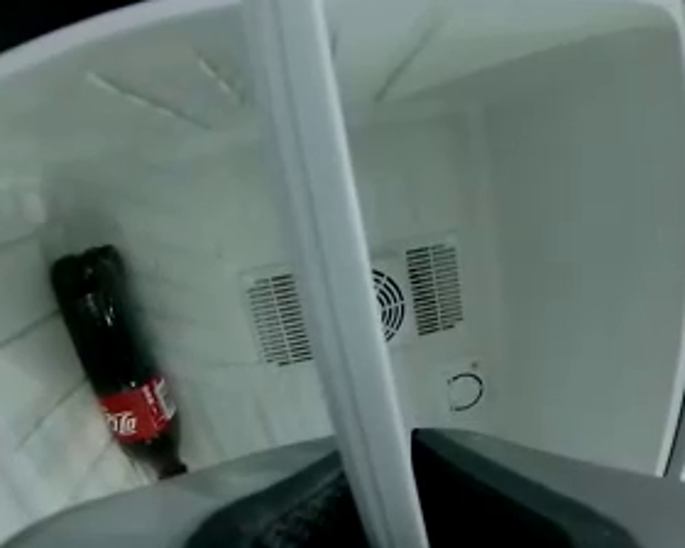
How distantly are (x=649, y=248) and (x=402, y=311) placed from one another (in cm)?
20.2

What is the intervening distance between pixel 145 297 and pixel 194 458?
161mm

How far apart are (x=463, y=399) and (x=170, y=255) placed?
0.968ft

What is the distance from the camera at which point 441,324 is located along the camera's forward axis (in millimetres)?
320

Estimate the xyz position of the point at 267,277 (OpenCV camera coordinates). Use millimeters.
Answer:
(-60, 3, 295)

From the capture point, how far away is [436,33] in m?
0.127

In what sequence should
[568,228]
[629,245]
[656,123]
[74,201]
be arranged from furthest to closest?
[74,201] → [568,228] → [629,245] → [656,123]

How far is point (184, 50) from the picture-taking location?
0.118 metres

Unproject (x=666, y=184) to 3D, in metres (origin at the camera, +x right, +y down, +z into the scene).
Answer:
(0.137, -0.037, 0.120)

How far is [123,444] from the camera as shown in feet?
0.882

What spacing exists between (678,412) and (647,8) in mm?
188

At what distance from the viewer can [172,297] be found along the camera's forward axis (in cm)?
29.4

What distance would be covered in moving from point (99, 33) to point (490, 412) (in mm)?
401

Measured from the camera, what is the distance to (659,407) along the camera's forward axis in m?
0.146

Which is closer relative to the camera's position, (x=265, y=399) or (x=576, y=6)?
(x=576, y=6)

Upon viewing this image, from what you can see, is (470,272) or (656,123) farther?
(470,272)

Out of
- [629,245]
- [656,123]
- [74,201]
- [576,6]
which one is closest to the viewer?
[576,6]

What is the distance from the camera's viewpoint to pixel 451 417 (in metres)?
0.347

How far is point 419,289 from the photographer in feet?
1.016

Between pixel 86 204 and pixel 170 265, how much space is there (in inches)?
3.22

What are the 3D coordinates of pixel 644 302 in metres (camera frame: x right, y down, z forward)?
(0.148, 0.016, 0.147)

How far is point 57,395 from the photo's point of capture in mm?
225

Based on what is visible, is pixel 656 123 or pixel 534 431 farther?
pixel 534 431
